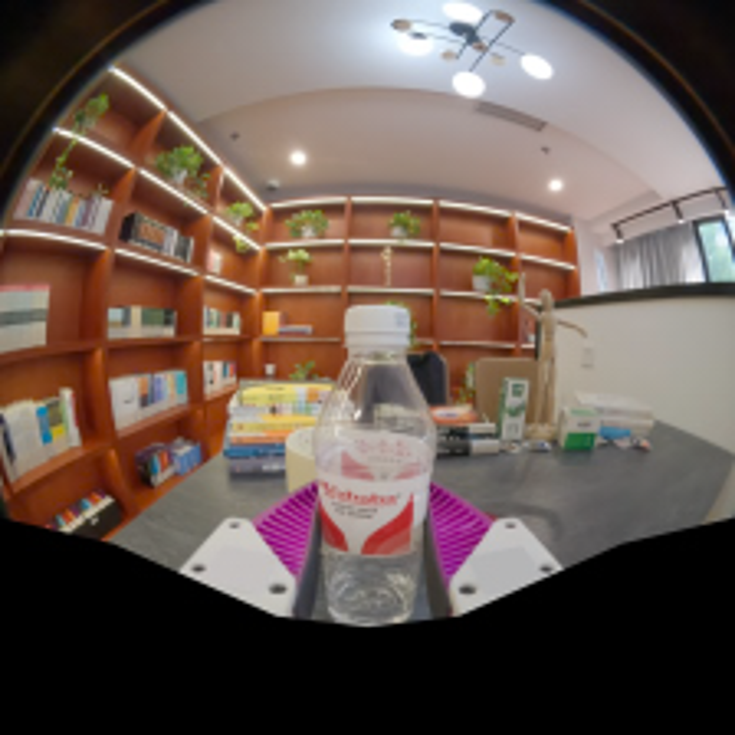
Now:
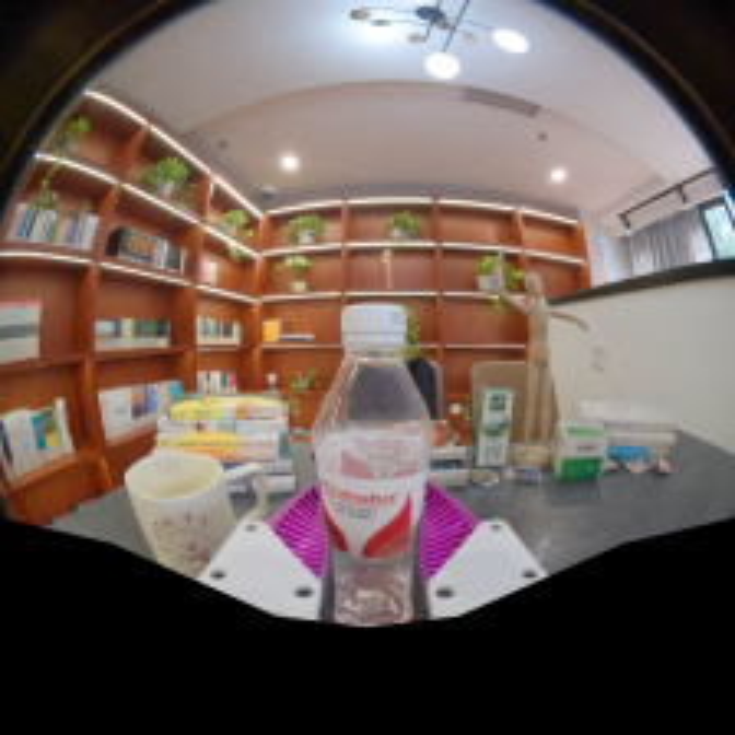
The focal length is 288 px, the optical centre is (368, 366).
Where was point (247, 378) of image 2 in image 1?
[246, 369]
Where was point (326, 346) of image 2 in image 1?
[324, 339]
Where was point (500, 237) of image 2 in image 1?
[495, 241]
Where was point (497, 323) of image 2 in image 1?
[489, 322]
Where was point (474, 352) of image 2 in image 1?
[467, 349]
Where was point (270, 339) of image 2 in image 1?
[270, 331]
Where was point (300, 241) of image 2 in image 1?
[303, 235]
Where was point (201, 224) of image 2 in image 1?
[211, 215]
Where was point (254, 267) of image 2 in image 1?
[255, 259]
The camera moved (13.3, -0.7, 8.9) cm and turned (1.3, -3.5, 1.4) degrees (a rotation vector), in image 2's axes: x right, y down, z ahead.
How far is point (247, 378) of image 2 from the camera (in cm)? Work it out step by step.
In image 1: (246, 369)
Lens distortion: too large to triangulate
Depth: about 250.4 cm
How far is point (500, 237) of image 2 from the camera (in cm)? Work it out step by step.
In image 1: (495, 241)
Lens distortion: too large to triangulate
Depth: about 231.5 cm
